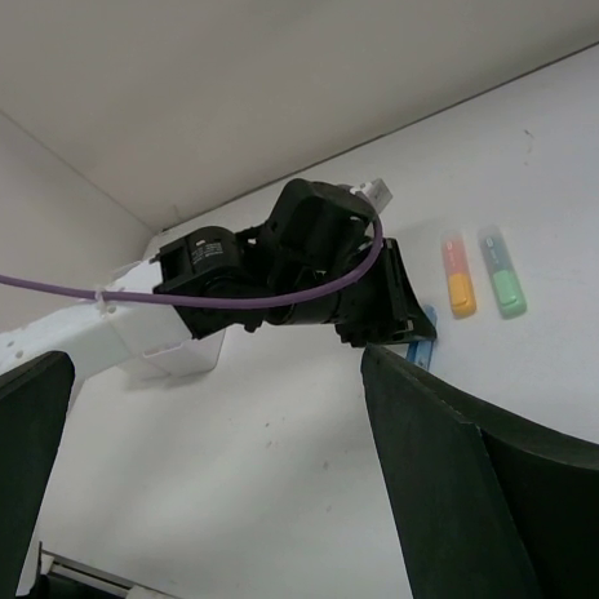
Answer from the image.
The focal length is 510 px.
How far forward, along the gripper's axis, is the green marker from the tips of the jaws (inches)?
8.8
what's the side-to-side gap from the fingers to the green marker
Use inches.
right by 10.7
